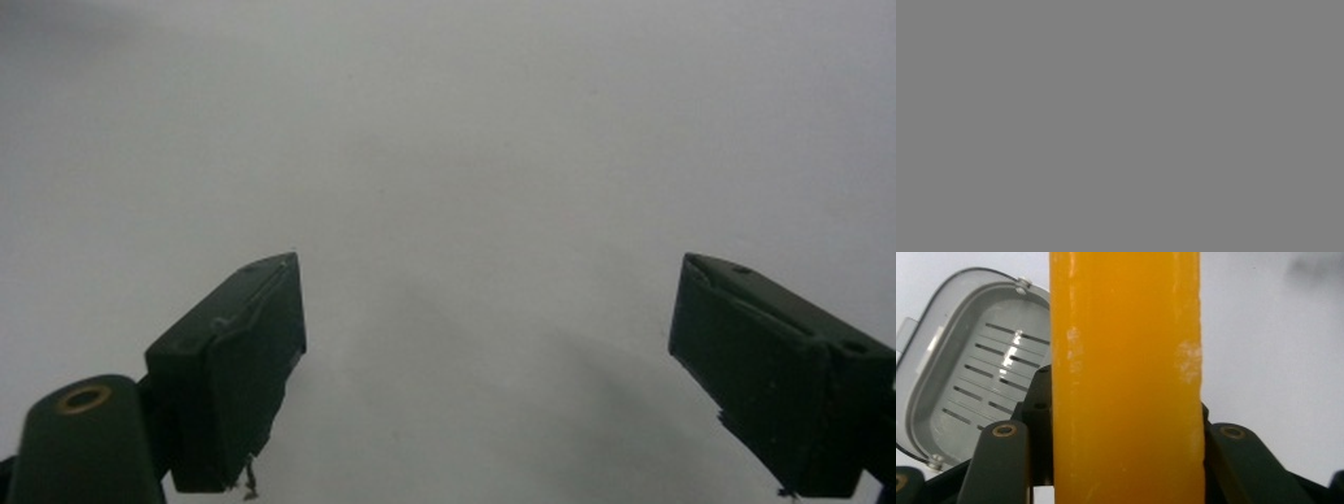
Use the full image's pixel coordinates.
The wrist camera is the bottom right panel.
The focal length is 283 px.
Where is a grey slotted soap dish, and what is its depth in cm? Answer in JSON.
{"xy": [965, 387], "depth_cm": 18.9}
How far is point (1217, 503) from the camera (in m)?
0.07
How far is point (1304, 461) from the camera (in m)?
0.21
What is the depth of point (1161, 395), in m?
0.07
